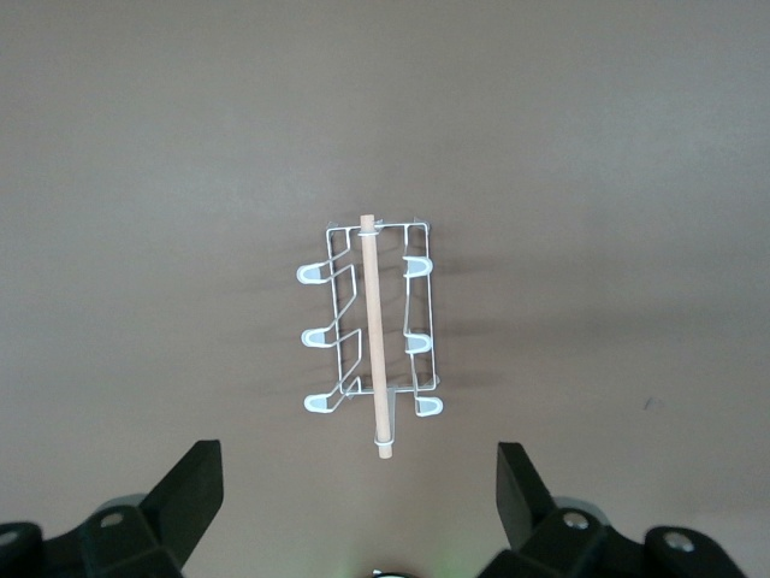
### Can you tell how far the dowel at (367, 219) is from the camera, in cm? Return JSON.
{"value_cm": 44.0}

